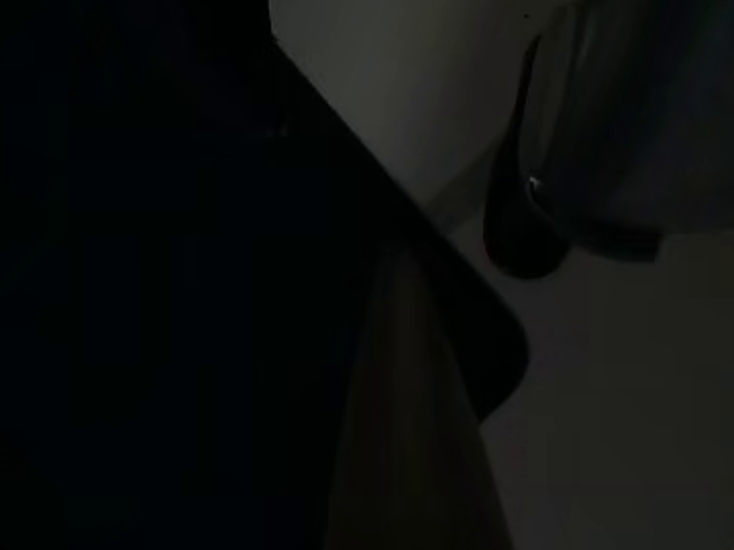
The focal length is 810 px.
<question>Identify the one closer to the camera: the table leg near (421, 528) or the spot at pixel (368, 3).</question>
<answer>The table leg near (421, 528), by the look of it.</answer>
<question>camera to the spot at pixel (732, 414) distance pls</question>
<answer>Roughly 57.9 cm.</answer>
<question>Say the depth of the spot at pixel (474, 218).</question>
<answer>Its depth is about 61.0 cm.</answer>
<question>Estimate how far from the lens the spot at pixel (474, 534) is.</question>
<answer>About 14.5 cm.</answer>
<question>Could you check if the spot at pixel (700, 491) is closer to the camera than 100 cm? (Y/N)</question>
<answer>Y</answer>
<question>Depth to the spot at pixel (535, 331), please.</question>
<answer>60.1 cm or so.</answer>
